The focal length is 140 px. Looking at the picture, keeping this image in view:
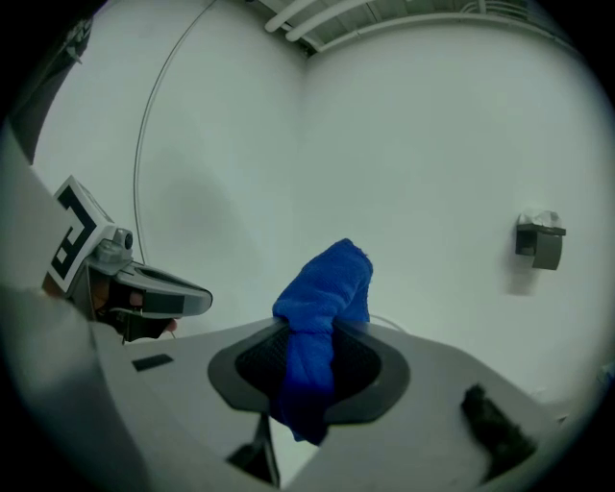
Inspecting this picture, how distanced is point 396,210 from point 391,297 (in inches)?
13.34

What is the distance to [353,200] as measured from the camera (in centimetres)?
60.2

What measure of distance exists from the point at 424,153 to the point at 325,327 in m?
0.671

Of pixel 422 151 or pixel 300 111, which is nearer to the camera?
pixel 422 151

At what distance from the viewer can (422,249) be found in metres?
0.446

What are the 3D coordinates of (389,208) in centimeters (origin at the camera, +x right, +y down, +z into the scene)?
(31.2, -13.8, 51.4)

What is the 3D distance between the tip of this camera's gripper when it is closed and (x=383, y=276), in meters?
0.528

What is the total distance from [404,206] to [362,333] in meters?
0.559

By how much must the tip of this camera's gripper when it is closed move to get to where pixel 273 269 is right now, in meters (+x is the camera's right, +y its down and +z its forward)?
(-0.189, 0.088, 0.661)

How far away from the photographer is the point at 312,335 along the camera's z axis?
8.9 centimetres

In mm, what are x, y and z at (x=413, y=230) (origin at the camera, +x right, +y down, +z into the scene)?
(381, -49, 463)

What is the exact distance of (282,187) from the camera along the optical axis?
0.737 metres

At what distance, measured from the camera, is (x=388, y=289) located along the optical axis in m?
0.519

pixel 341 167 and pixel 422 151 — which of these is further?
pixel 341 167

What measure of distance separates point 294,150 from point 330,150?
225mm

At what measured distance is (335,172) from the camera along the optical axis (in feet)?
2.123

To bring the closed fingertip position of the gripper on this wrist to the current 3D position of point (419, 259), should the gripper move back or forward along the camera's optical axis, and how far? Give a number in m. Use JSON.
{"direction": "forward", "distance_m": 0.346}

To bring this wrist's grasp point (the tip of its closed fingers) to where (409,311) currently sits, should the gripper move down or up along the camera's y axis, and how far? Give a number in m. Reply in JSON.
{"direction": "down", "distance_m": 0.212}

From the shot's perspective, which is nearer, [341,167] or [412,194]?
[412,194]

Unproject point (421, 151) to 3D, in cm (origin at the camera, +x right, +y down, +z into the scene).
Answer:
(43.1, -35.5, 41.9)

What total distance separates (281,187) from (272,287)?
0.546 meters

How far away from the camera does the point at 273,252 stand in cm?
75.3

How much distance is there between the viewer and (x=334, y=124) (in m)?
0.632

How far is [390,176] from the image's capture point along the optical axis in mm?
503

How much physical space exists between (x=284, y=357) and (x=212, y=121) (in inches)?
29.77
